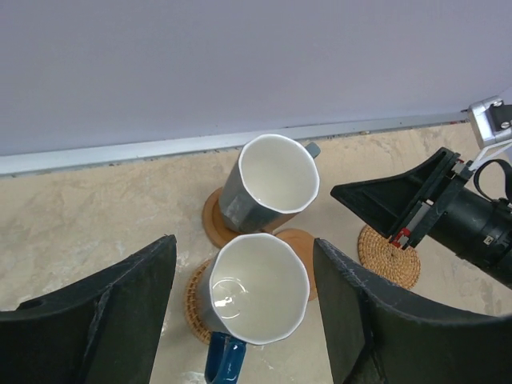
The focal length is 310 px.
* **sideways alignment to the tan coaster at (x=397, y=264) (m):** right: 0.204
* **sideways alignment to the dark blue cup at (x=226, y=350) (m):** left: 0.017
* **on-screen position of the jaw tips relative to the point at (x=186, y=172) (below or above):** below
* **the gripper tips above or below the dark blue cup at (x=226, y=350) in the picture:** above
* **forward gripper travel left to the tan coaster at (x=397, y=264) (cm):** 14.0
